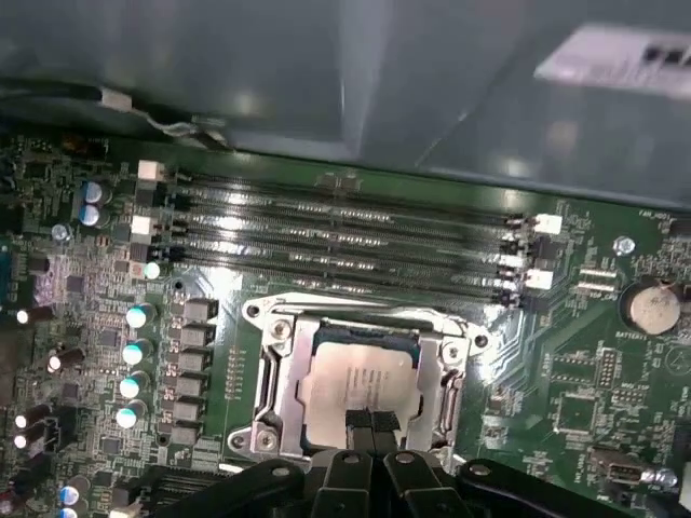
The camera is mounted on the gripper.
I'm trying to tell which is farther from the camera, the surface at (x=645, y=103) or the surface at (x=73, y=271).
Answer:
surface at (x=73, y=271)
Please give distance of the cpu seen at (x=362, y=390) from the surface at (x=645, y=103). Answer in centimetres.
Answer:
13.3
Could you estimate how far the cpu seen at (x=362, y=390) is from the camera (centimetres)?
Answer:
17.3
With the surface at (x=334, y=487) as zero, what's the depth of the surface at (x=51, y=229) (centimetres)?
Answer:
8.2
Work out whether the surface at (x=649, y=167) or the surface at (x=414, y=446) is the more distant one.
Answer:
surface at (x=414, y=446)
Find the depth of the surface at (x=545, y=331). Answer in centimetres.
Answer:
17.9
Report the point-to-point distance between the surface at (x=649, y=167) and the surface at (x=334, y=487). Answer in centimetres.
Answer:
12.2
